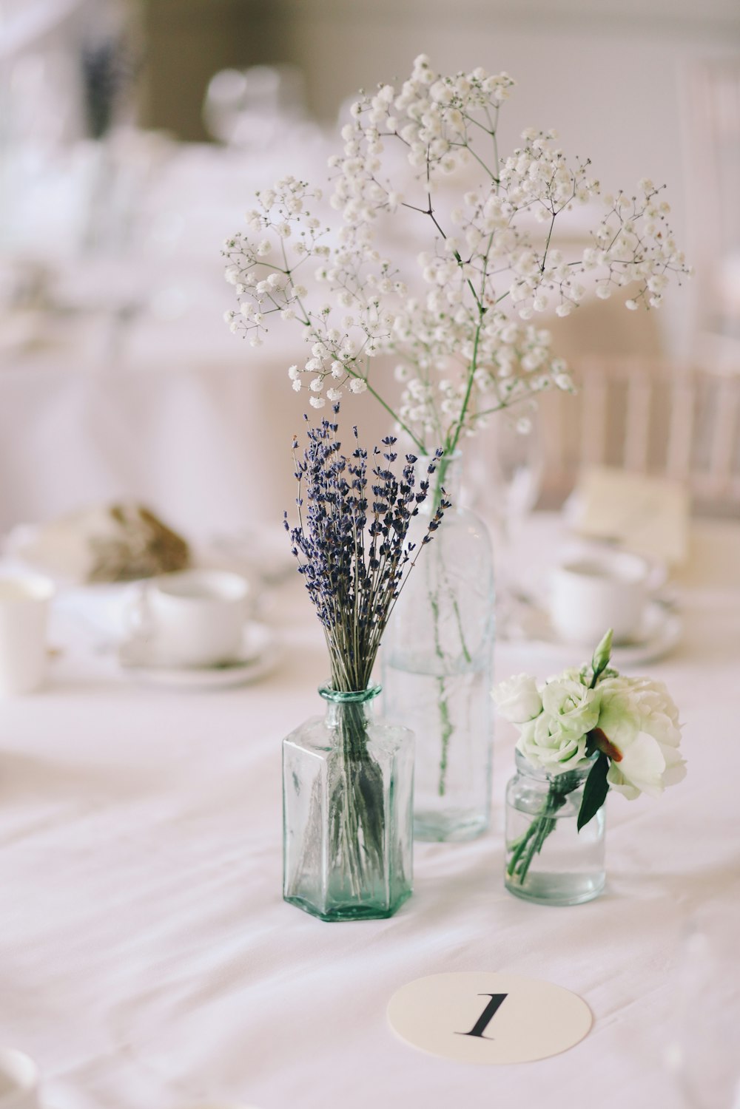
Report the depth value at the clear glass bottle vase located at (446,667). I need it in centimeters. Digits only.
101.1
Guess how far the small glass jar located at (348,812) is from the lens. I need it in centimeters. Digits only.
91.7
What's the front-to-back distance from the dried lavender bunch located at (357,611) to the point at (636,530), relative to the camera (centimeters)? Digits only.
62.1
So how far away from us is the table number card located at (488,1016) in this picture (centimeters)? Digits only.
85.1
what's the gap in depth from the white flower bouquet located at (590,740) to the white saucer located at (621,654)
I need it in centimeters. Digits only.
36.5
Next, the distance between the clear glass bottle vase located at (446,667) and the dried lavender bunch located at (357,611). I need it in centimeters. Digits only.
12.4
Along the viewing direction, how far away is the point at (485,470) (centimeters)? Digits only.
139.9
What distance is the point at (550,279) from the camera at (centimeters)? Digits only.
93.3
